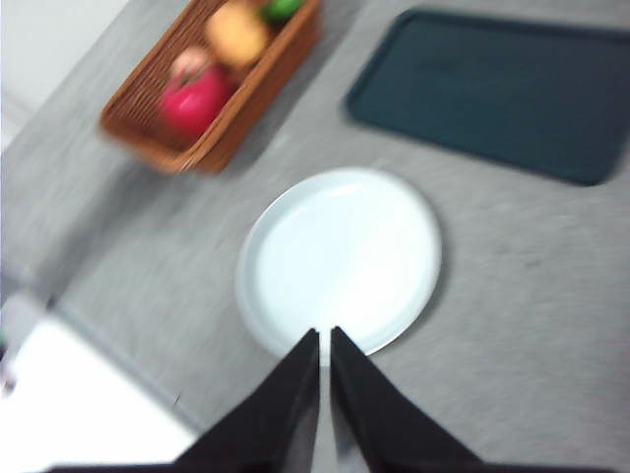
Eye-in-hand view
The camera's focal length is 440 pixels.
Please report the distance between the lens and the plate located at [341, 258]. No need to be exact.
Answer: 407 mm
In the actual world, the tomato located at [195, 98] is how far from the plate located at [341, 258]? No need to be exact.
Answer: 253 mm
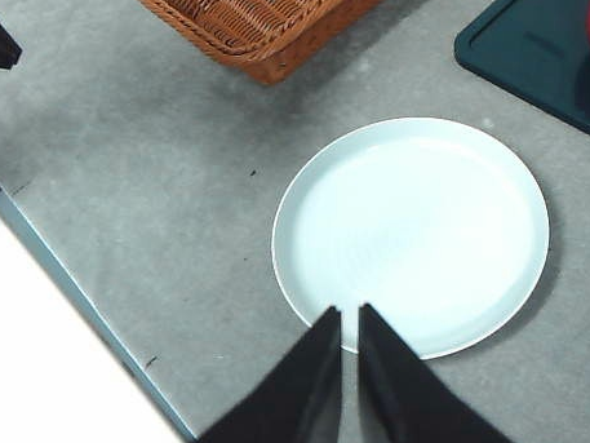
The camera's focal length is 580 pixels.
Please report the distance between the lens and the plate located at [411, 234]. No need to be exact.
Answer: 400 mm
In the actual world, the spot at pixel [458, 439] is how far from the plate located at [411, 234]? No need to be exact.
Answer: 332 mm
